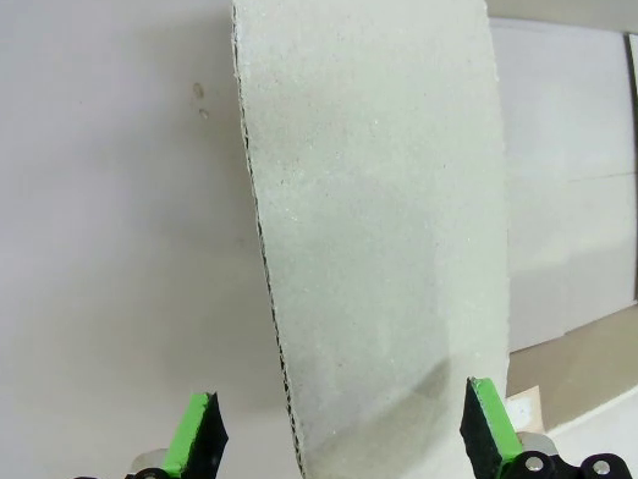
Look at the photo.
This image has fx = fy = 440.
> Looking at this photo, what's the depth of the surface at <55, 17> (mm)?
approx. 218mm
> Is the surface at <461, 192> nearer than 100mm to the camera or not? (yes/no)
no
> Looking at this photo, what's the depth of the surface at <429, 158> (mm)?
approx. 144mm
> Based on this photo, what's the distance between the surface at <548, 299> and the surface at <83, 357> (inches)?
approx. 13.4in
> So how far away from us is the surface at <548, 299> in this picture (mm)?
approx. 314mm
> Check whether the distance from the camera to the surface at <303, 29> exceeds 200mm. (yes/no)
no
